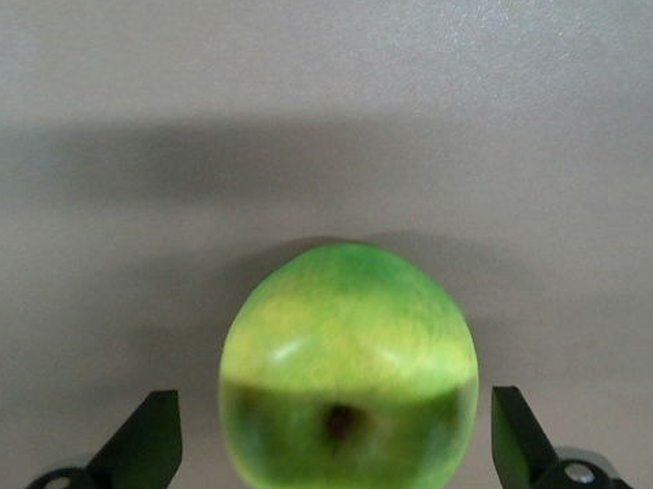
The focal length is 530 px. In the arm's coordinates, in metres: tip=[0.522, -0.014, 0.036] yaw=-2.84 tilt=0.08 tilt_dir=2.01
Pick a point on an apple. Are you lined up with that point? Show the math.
Apple: at (347, 373)
Going straight down, the gripper lands at: (335, 398)
Offset right in the picture ≈ 0.005 m
Offset up in the picture ≈ 0.022 m
Picture right, in the arm's axes = (cos(yaw), sin(yaw)) = (cos(-2.84), sin(-2.84)) = (-0.955, -0.297)
Picture up, in the arm's axes = (-sin(yaw), cos(yaw)) = (0.297, -0.955)
Move = offset right × picture right + offset up × picture up = 0.005 × (-0.955, -0.297) + 0.022 × (0.297, -0.955) = (0.002, -0.022) m
Target = tip + move = (0.522, -0.014) + (0.002, -0.022) = (0.524, -0.036) m
Distance to move = √(0.002² + (-0.022)²) = 0.022 m
Lined up (within 0.02 m)? 0.022 ≥ 0.02, so no
